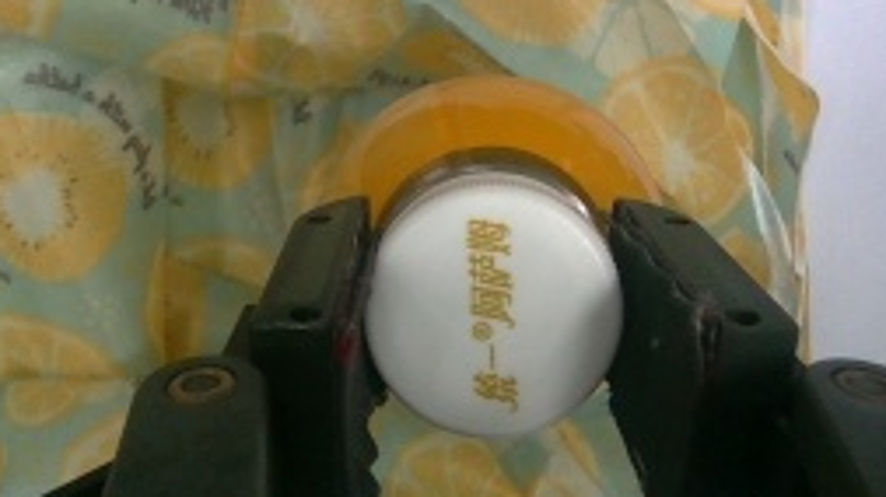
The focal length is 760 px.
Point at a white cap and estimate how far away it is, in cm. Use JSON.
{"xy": [495, 299], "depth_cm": 9.2}
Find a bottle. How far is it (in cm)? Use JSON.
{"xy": [488, 166], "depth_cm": 9.7}
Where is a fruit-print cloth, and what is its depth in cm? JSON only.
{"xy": [96, 19], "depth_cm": 17.7}
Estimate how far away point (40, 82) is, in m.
0.190
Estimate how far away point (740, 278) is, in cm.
8.3
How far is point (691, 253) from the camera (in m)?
0.089
